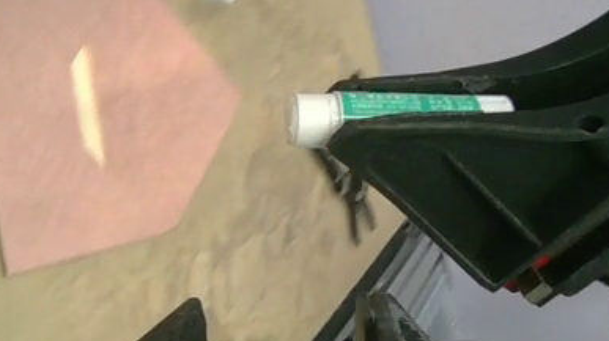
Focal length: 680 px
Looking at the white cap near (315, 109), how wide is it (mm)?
16 mm
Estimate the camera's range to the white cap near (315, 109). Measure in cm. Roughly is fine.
21 cm
